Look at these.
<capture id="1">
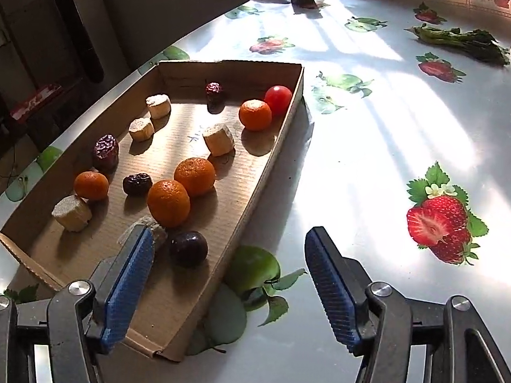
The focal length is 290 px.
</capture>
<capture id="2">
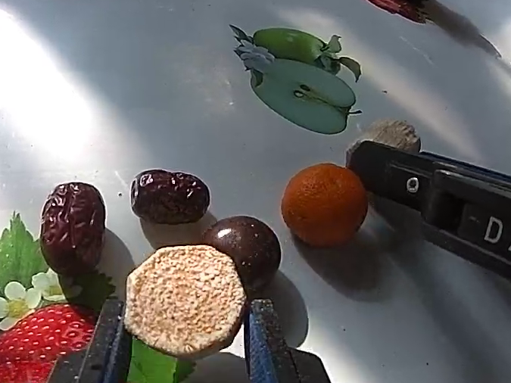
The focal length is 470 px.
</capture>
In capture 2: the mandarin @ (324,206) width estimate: 3.1 cm.
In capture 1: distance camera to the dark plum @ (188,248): 18.6 cm.
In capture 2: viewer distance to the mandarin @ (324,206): 15.7 cm.
